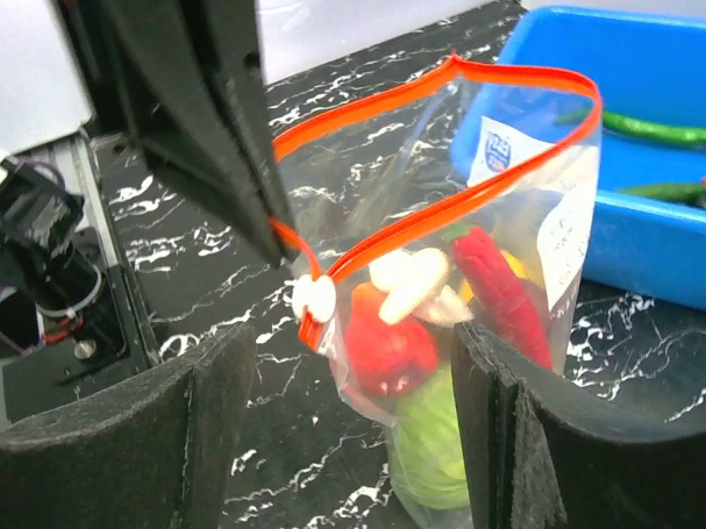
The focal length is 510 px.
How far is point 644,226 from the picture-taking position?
14.20 inches

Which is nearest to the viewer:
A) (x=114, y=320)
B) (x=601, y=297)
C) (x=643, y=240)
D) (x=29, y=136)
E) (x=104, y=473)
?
(x=104, y=473)

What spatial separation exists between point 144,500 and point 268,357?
39.2 cm

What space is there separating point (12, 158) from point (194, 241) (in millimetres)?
185

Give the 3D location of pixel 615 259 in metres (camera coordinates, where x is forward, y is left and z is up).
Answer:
(0.410, -0.221, 0.004)

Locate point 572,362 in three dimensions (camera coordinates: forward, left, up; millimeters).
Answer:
(413, -186, -82)

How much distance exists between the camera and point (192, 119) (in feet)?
0.624

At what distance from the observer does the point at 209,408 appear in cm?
9.8

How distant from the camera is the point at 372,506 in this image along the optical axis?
0.364 m

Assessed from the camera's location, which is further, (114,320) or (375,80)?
(375,80)

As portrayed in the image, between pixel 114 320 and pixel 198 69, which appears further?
pixel 114 320

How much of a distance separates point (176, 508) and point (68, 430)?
2.4 cm

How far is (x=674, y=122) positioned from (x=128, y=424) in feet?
2.141

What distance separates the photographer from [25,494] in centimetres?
5.2

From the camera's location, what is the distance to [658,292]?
42.6 centimetres

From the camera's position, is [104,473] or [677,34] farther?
[677,34]

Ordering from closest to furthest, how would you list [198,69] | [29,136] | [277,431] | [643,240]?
[198,69]
[643,240]
[277,431]
[29,136]

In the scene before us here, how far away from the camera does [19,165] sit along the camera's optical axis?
42.5 cm

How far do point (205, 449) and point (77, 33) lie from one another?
164mm

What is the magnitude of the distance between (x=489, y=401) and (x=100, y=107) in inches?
7.80

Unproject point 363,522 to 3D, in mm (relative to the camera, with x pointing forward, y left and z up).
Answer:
(357, -8, -185)

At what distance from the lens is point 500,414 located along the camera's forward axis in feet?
0.289

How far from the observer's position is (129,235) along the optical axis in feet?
1.926
